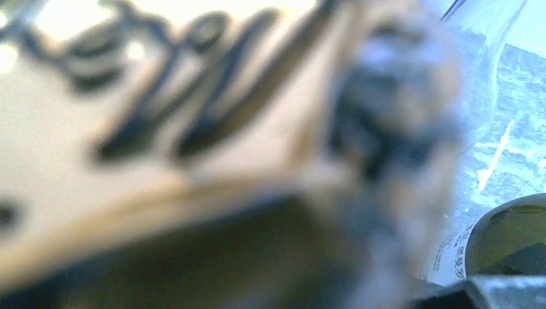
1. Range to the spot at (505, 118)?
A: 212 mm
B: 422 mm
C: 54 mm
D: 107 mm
B: 422 mm
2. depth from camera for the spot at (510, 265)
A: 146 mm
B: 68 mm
A: 146 mm
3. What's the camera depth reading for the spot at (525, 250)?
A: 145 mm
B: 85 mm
A: 145 mm
